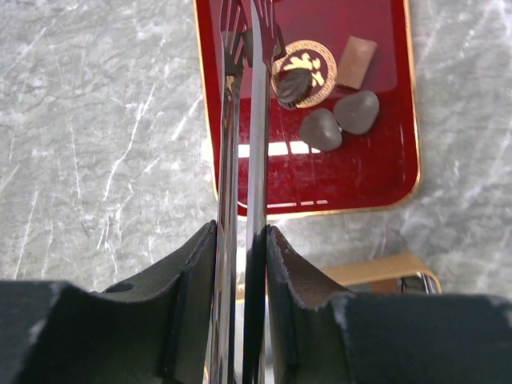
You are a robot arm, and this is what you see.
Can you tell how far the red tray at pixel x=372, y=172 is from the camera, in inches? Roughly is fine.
about 10in
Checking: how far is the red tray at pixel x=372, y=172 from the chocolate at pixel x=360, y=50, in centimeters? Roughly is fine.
about 10cm
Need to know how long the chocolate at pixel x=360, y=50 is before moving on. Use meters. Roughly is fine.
about 0.04m
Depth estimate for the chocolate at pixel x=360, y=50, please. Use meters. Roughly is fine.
about 0.24m
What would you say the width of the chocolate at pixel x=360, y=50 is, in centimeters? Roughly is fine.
about 2cm
